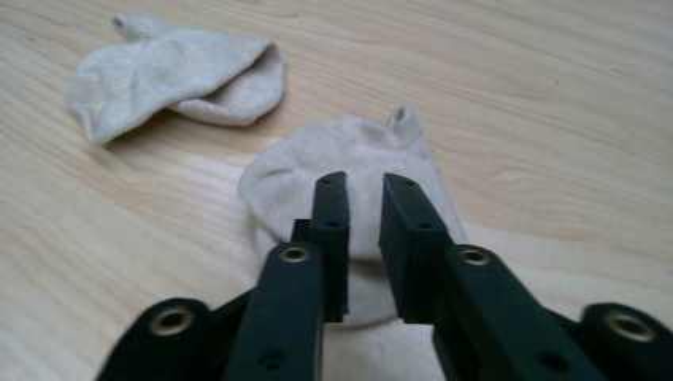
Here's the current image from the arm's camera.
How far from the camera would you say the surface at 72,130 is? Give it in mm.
171 mm
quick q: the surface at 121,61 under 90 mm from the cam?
no
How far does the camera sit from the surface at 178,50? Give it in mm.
186 mm
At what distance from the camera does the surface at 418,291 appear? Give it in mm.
76 mm
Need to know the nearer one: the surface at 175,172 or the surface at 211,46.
the surface at 175,172
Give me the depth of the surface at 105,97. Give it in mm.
173 mm
